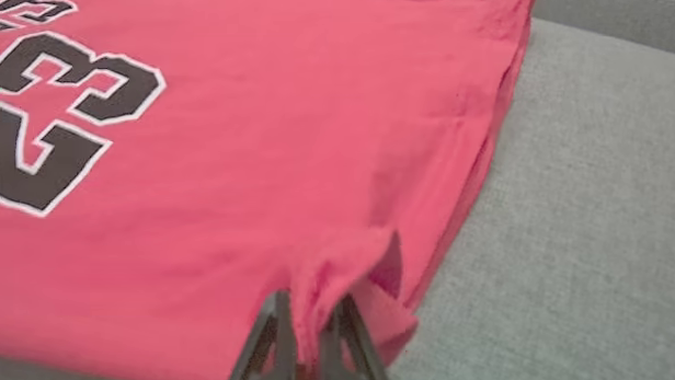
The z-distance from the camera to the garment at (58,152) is 20.8 cm.
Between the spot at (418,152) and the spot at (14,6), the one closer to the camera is the spot at (418,152).
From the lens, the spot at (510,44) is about 27.8 cm away.
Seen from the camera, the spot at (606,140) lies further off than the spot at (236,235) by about 5.8 cm.
